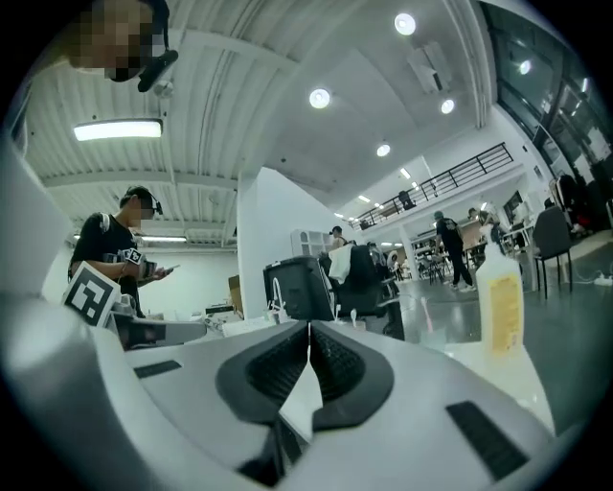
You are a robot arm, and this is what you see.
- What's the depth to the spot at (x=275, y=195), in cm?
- About 303.3 centimeters.
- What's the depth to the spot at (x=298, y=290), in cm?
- About 134.3 centimeters.
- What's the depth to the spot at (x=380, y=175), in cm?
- About 518.6 centimeters.
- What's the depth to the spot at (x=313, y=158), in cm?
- About 501.4 centimeters.
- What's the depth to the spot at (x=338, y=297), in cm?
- About 129.6 centimeters.
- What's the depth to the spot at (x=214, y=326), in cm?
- About 135.3 centimeters.
